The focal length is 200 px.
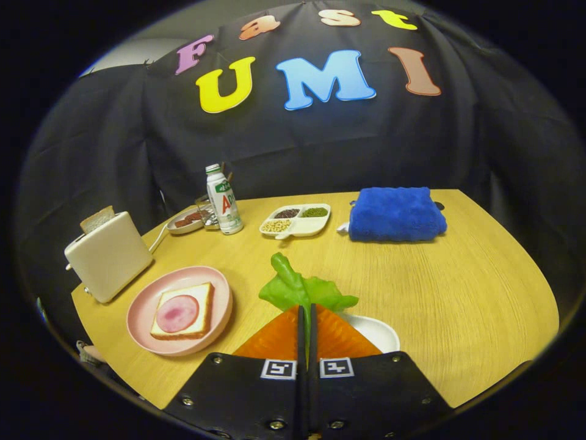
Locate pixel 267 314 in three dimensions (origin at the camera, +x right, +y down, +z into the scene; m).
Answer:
(-0.037, 0.142, 0.230)

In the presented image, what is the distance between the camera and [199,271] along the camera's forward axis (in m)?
0.309

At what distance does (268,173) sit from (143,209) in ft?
2.370

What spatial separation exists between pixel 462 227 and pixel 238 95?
891 mm

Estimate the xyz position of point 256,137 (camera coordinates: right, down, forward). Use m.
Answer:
(-0.144, -0.361, 0.681)

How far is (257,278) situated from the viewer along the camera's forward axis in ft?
1.011

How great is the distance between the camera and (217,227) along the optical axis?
20.48 inches

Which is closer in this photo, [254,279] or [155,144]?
[254,279]

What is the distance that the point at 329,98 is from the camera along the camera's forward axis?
1.803 feet

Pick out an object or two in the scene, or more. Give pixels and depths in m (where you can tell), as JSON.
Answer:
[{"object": "white bottle", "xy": [224, 199], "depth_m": 0.460}, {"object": "small dish", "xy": [188, 221], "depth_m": 0.591}, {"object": "pink plate", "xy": [147, 306]}, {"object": "cream toaster", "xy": [109, 256]}, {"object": "folded blue towel", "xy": [395, 213], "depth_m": 0.313}, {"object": "round wooden table", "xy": [463, 293], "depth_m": 0.167}]

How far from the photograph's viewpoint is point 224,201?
1.514 ft

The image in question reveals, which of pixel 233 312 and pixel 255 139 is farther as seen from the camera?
pixel 255 139

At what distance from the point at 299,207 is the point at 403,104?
1.832 feet

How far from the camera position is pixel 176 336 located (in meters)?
0.175

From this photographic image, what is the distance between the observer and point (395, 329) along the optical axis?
16.4 centimetres

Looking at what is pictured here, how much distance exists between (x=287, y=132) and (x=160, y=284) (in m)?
0.655

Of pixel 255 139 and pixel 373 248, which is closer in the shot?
pixel 373 248

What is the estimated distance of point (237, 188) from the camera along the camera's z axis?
31.28 inches
